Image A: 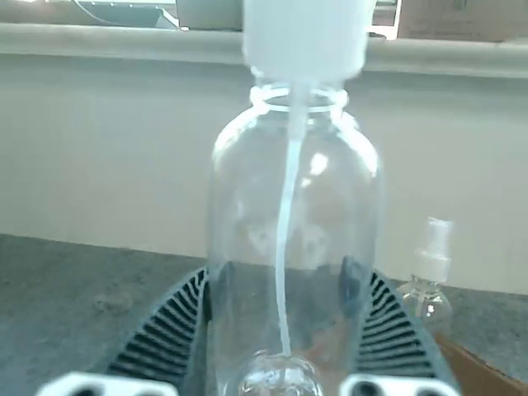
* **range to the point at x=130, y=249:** 0.500 m.
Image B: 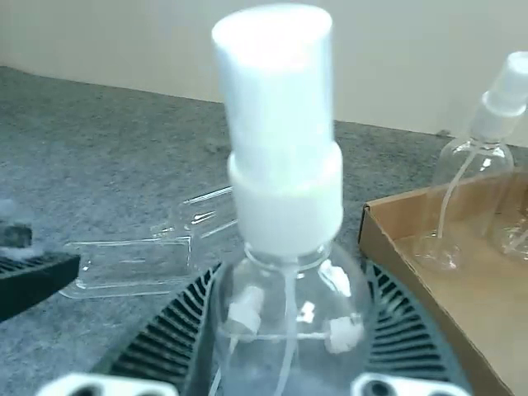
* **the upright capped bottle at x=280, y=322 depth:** 0.099 m.
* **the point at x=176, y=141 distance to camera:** 0.433 m.
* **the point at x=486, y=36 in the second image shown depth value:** 0.366 m.
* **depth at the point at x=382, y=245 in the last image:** 0.250 m.
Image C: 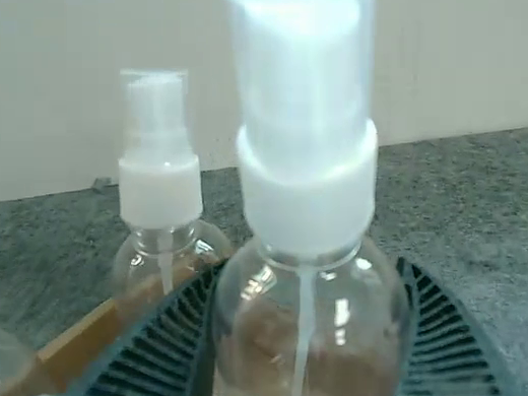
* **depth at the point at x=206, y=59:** 0.299 m.
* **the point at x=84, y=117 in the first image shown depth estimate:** 0.449 m.
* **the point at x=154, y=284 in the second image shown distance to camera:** 0.266 m.
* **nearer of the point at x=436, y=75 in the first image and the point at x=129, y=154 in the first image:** The point at x=436, y=75 in the first image.
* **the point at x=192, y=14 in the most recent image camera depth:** 0.280 m.
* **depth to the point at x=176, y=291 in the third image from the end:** 0.130 m.
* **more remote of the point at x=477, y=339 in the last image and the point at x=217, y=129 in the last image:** The point at x=217, y=129 in the last image.
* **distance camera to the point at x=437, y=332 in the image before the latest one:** 0.090 m.
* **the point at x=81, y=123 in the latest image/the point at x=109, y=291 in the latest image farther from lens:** The point at x=81, y=123 in the latest image.
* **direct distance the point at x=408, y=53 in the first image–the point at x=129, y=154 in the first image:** 0.331 m.
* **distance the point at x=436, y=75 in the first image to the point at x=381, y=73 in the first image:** 0.054 m.
